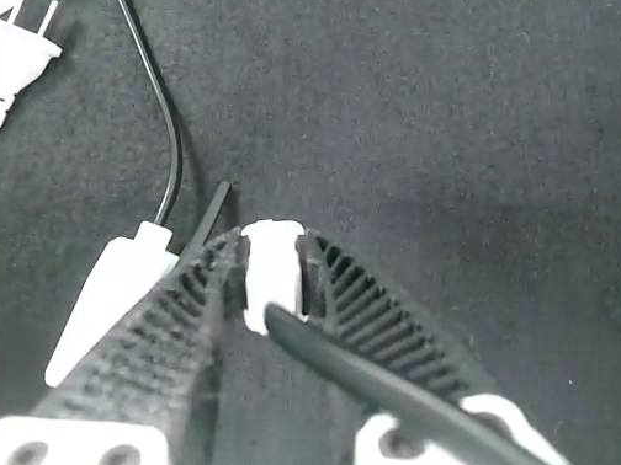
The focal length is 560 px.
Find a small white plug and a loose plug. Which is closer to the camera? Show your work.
Small white plug: pixel (271, 271), depth ≈ 12.1 cm
Loose plug: pixel (19, 55), depth ≈ 21.0 cm
Comparison: 12.1 < 21.0
Answer: small white plug
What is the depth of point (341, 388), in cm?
8.7
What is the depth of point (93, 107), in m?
0.21
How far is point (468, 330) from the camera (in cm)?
19.2
